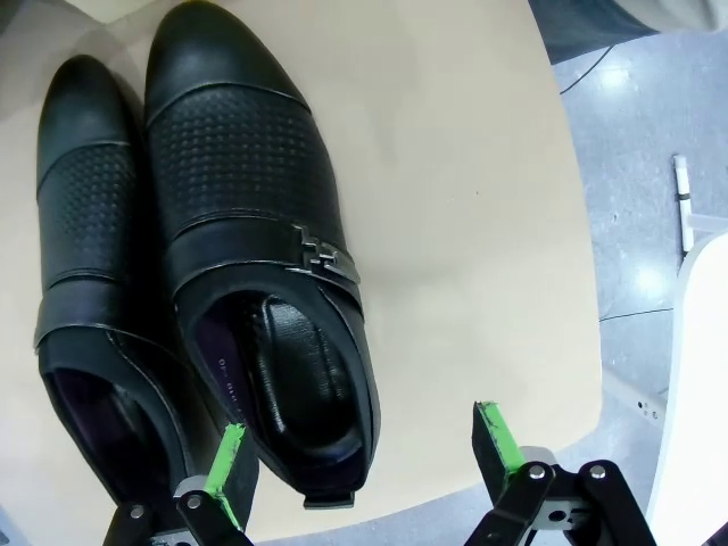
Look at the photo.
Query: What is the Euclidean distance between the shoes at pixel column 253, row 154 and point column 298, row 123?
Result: Best guess: 3.1cm.
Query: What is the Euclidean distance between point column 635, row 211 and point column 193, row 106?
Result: Best guess: 145.1cm.
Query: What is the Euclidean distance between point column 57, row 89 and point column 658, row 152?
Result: Best guess: 161.8cm.
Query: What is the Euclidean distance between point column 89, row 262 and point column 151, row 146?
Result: Best guess: 6.4cm.
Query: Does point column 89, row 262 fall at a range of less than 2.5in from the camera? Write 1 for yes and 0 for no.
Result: 0
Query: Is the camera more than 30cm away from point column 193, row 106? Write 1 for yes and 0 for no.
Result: 0
